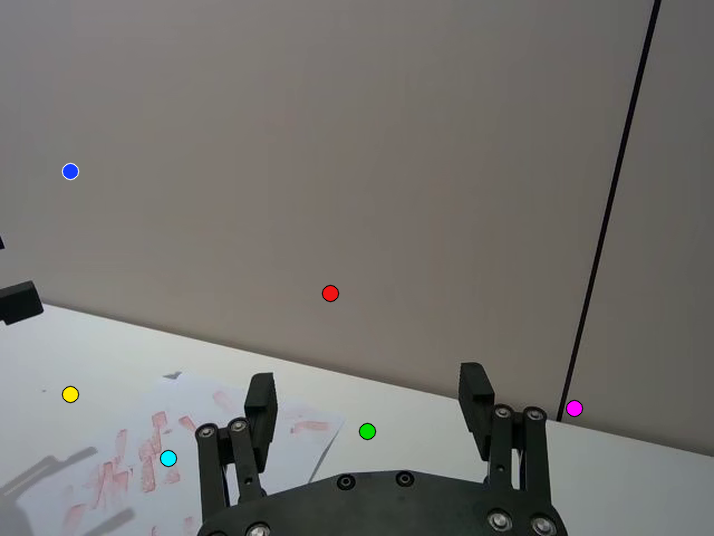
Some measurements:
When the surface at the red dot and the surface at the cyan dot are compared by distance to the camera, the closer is the surface at the cyan dot.
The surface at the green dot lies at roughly 42 cm from the camera.
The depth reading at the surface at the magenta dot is 45 cm.
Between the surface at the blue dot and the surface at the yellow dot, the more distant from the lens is the surface at the blue dot.
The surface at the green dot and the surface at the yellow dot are 30 cm apart.
